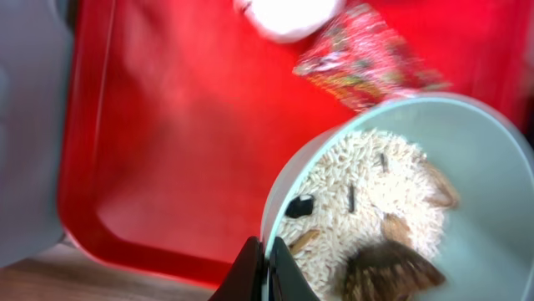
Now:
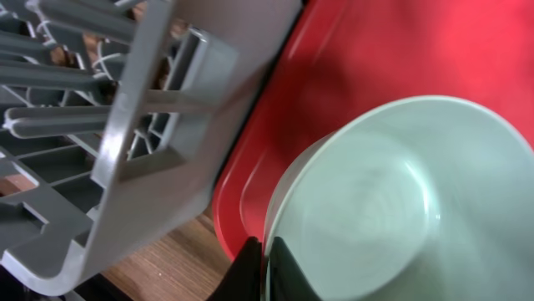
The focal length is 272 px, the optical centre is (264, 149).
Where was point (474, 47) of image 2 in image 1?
[212, 20]
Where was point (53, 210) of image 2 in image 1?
out of view
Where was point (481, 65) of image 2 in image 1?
[221, 31]
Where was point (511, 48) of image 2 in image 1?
[234, 15]
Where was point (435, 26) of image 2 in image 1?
[182, 14]
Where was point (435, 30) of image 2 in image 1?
[184, 16]
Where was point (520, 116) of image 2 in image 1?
[259, 56]
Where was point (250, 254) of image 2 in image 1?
on the gripper
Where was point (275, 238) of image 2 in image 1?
on the gripper
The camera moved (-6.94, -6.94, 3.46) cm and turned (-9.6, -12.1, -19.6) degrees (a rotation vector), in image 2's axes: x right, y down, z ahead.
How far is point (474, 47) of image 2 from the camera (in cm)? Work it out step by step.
In image 1: (212, 20)
Lens distortion: small
Without the rotation = (212, 20) rotated by (9.6, 12.1, 19.6) degrees = (326, -42)
Disparity in x = 326 − 474 = -148 px
Pixels from centre = 326 − 264 = 62 px
Depth = (focal length × move right − pixels from centre × move ahead) / disparity = (272 × (-6.94) − 62 × 3.46) / (-148) = (-1887.68 − 214.52) / (-148) = -2102.2 / (-148) = 14.2 cm
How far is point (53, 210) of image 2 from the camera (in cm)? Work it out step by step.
In image 1: out of view, so can't triangulate
Depth ≈ 15.7 cm
